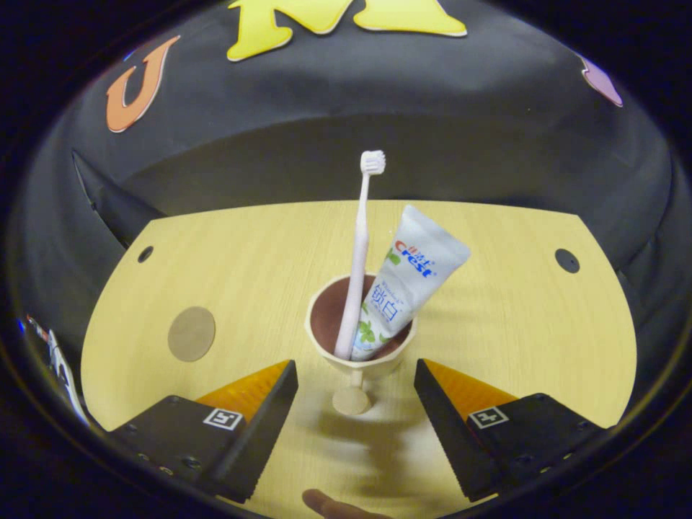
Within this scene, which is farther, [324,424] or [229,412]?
[324,424]

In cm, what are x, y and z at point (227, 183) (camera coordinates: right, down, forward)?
(-24.0, -17.5, 40.0)

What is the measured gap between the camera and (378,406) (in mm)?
183

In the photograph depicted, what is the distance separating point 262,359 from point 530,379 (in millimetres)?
320

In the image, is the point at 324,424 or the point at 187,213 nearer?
the point at 324,424

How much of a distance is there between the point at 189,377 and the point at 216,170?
15.98 inches

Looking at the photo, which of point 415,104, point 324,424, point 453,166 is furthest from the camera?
point 453,166

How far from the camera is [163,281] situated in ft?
1.075

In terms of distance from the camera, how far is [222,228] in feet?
1.345

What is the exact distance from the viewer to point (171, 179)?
387 millimetres

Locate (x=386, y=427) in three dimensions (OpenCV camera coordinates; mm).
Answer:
(37, 185, 166)

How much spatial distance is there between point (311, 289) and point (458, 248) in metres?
0.220

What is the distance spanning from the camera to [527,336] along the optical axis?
8.16 inches

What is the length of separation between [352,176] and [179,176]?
0.381 metres

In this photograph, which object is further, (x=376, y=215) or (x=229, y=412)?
(x=376, y=215)

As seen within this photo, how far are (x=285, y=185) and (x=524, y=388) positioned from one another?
1.668 feet

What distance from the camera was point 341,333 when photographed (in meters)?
0.172

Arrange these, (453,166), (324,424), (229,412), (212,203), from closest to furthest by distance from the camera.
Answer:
(229,412) < (324,424) < (453,166) < (212,203)

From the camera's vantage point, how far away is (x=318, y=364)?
8.67 inches

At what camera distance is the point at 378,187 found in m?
0.381

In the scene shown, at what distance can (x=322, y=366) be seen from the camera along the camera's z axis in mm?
218

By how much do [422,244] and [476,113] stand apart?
0.951ft

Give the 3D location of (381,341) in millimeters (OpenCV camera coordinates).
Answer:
(25, 66, 154)
